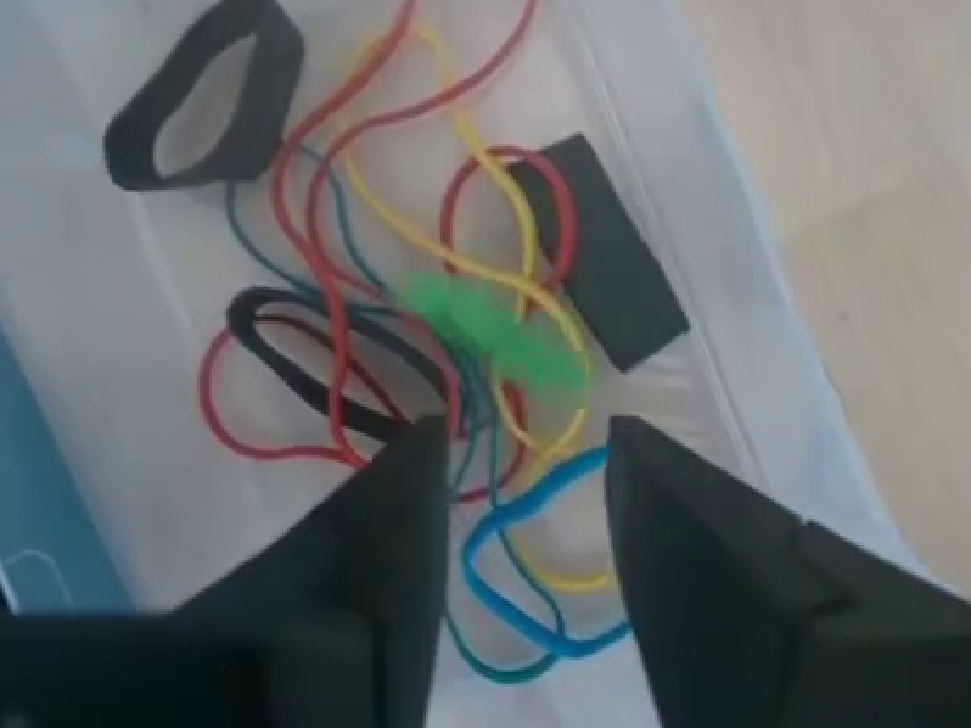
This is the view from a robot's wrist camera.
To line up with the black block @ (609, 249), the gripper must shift right.
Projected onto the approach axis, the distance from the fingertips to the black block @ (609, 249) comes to 9 cm.
